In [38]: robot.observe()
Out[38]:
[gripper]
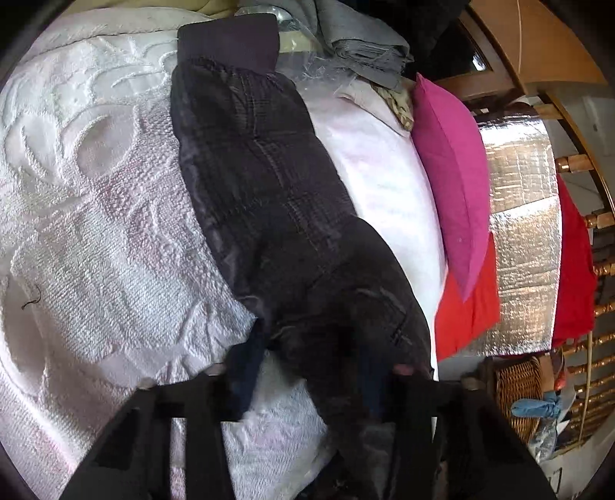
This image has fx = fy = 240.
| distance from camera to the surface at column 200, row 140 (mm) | 107 |
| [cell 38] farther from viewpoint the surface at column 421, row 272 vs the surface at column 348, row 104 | surface at column 421, row 272 |
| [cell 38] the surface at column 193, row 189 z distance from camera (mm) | 111 |
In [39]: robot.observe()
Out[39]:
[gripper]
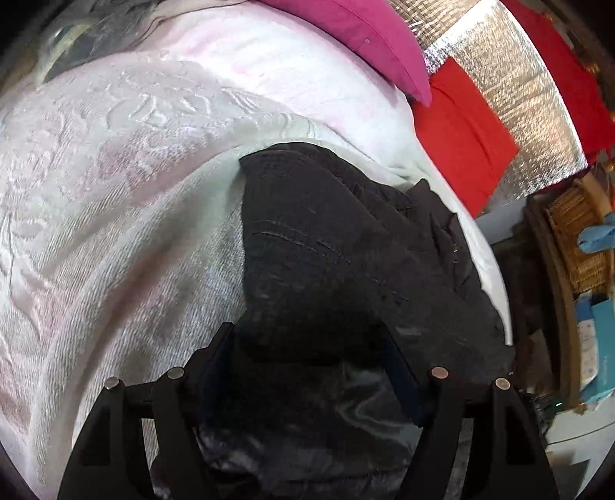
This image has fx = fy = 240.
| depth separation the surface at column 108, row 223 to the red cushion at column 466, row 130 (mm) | 298 |
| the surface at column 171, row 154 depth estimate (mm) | 170 |
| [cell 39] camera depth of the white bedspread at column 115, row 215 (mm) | 128 |
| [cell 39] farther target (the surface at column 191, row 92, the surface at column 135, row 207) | surface at column 191, row 92 |
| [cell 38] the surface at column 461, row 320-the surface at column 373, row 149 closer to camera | surface at column 373, row 149 |
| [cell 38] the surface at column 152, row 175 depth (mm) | 104 |
